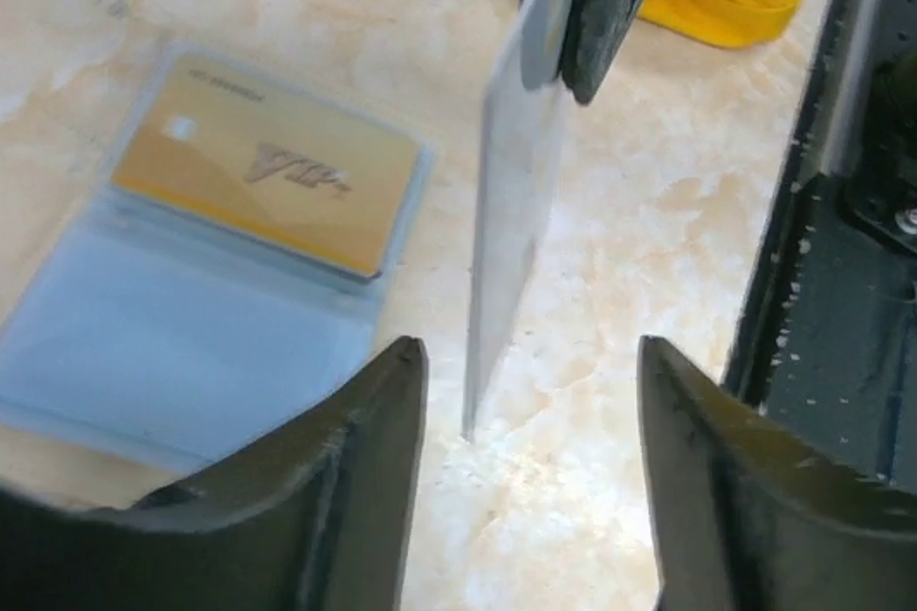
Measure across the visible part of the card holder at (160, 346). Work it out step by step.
Actual span ≈ 13.2 cm
Edges: (117, 452), (330, 100)
Span in pixels = sqrt((330 - 117)^2 + (452 - 100)^2) = 411 px
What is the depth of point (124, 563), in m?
0.044
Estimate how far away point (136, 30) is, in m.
0.263
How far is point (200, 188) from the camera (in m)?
0.235
